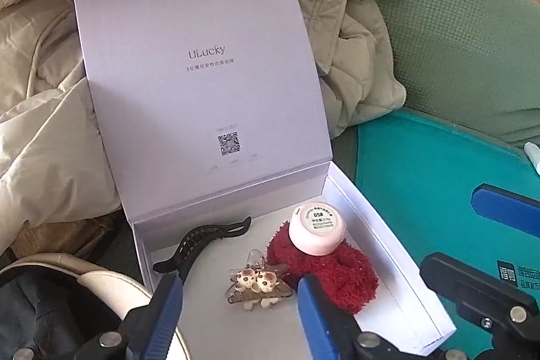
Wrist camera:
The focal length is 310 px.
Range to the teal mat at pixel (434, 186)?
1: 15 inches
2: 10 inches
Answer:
1: 15 inches
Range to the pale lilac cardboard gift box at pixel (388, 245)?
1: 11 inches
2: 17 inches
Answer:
1: 11 inches
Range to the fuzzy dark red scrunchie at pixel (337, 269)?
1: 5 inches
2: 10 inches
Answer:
2: 10 inches
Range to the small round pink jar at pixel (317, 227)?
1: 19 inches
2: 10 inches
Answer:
2: 10 inches
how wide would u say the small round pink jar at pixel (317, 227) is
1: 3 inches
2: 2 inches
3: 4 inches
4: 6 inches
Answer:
2: 2 inches
